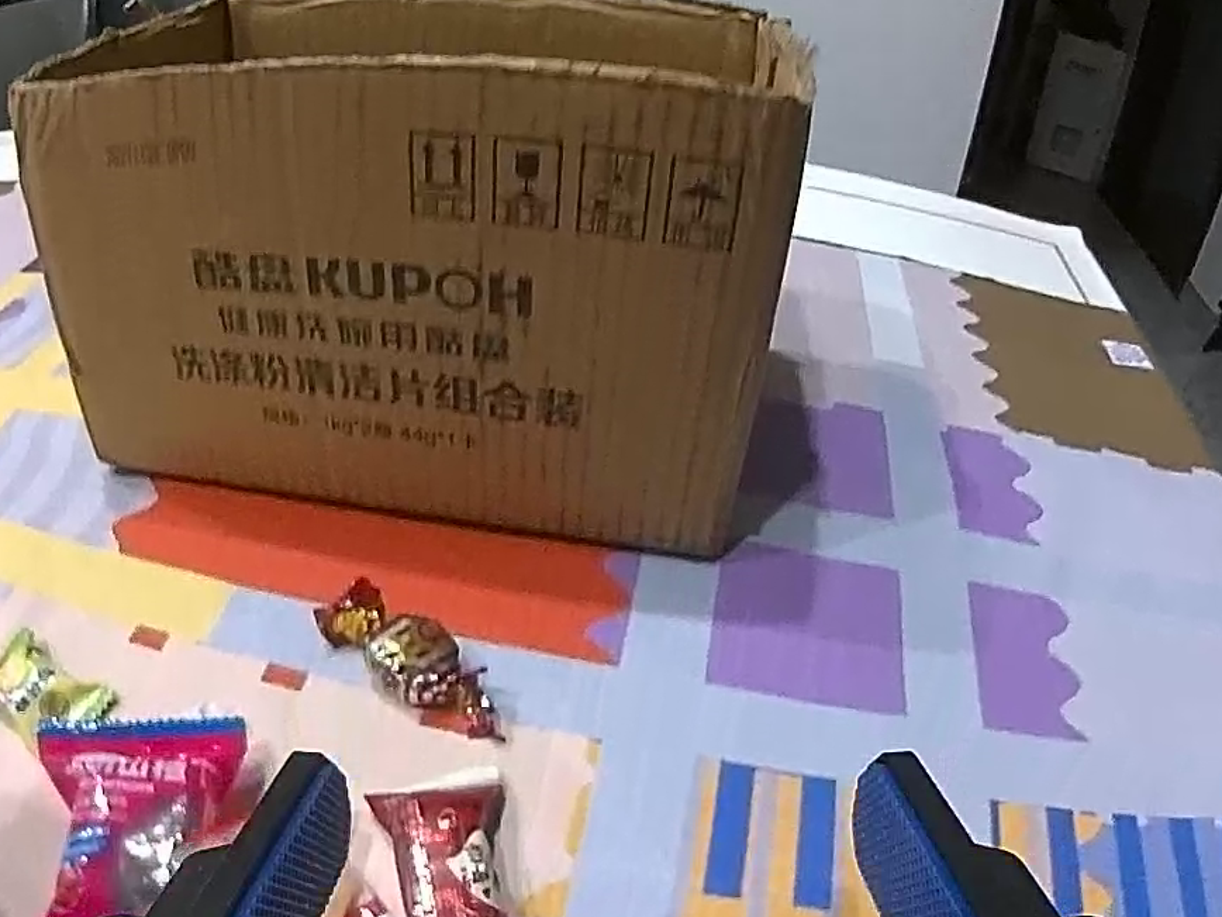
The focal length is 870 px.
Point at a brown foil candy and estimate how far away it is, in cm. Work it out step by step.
Position in the image: (413, 654)
Opposite edges: (342, 594), (501, 737)
Span in pixels = √((501 − 342)² + (737 − 594)²) = 214 px
Real span ≈ 6.2 cm
Distance from the camera = focal length × real span ÷ span in pixels = 870 × 6.2 ÷ 214 = 25.2 cm
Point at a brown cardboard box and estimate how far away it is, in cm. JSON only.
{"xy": [396, 247], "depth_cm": 21.7}
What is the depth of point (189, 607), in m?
0.256
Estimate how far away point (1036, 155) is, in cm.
293.2
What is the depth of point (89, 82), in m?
0.188
